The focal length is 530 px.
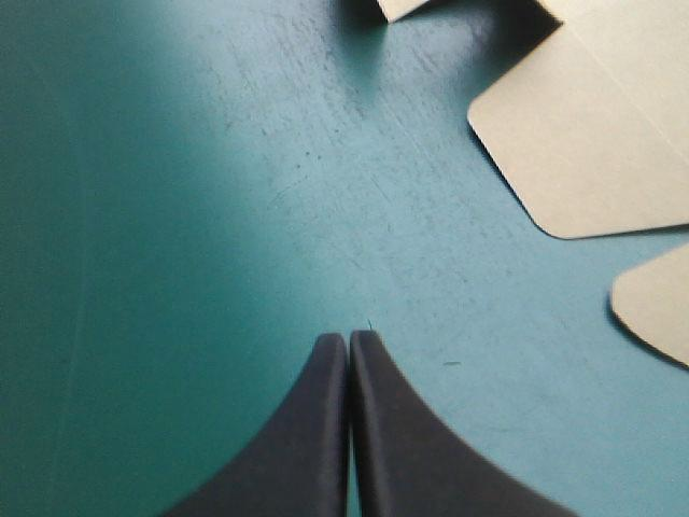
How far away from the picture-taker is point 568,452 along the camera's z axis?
26.0 centimetres

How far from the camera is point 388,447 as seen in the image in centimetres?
7.3

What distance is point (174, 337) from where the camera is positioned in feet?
1.087

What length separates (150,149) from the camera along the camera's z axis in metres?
0.431

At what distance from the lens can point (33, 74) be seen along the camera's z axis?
1.684 feet

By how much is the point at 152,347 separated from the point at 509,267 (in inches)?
8.79

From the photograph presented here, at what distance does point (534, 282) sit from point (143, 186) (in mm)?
287

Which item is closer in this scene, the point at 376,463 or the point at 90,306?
the point at 376,463

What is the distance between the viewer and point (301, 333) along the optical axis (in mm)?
318

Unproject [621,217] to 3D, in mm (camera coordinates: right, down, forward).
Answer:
(170, -9, 325)

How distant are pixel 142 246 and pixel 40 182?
12.3 cm

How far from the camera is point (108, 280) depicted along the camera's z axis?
364 mm

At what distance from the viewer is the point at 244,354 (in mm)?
317

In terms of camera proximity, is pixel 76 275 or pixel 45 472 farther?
pixel 76 275

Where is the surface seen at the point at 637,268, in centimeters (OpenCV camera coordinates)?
(16.9, 2.1, 30.6)

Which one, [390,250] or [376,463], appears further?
[390,250]

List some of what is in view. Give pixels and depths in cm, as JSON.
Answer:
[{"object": "bare teal-green cover", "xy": [195, 215], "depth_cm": 38.4}]

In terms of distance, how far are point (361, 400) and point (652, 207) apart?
0.301 metres
